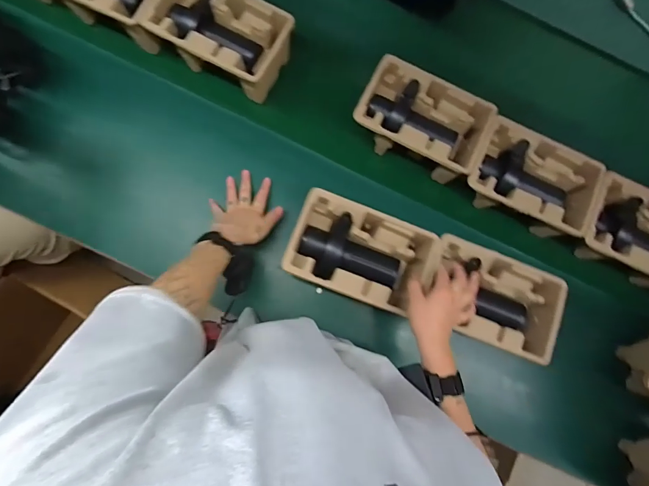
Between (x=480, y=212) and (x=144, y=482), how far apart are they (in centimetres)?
73.2

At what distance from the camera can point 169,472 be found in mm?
179

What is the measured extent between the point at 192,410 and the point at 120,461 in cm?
5.0

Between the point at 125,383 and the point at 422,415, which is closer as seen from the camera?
the point at 125,383

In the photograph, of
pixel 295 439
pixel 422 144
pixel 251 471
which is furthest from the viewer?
pixel 422 144

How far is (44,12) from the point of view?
84.4 cm

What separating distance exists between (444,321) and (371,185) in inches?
14.03

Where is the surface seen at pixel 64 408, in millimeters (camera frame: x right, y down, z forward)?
(-138, 89, 206)

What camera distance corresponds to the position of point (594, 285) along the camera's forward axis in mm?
698

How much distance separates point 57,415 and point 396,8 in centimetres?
87.9

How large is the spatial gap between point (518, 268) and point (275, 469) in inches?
21.93

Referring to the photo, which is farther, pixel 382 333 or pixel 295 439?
pixel 382 333

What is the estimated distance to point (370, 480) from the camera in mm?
213

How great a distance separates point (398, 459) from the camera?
246mm

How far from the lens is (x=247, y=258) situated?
0.568 m

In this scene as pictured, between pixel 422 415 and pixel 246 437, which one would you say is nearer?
pixel 246 437

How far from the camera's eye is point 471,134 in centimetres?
68.0

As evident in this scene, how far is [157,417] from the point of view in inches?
8.00

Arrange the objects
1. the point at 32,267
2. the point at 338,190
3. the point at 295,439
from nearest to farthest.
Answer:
the point at 295,439
the point at 338,190
the point at 32,267

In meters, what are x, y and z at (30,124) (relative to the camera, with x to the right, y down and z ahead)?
(-0.534, -0.217, 0.705)

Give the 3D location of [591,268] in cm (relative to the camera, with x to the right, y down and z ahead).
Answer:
(52.5, 4.9, 69.9)

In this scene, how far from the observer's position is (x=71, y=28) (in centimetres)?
87.9

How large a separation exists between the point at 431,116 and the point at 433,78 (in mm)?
63
